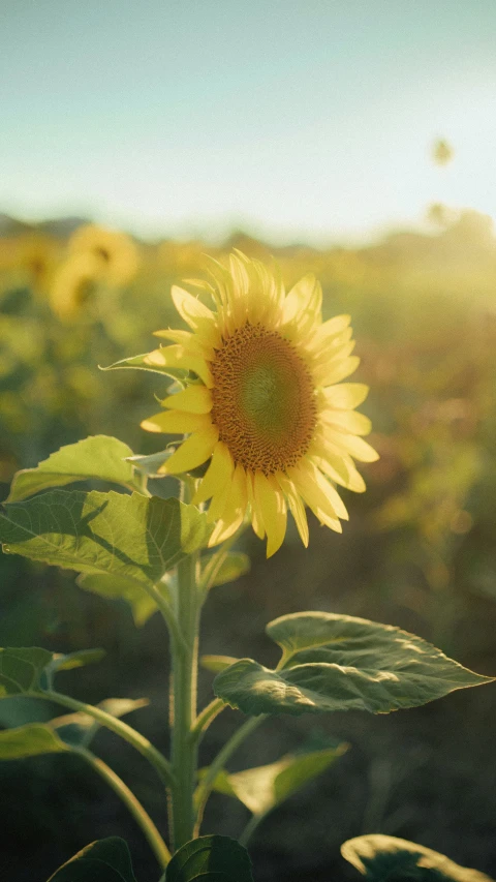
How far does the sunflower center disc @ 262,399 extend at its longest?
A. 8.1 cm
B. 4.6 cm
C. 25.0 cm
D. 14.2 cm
A.

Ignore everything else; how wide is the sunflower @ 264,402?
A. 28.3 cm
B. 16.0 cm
B.

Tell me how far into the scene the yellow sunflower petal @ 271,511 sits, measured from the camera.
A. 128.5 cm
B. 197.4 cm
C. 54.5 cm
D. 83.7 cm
C.

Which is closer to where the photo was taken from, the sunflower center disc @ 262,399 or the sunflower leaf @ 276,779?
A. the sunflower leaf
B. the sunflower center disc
B.

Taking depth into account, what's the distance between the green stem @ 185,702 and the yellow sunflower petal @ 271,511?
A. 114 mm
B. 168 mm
A.

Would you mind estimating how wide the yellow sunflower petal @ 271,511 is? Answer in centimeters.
1.3 cm

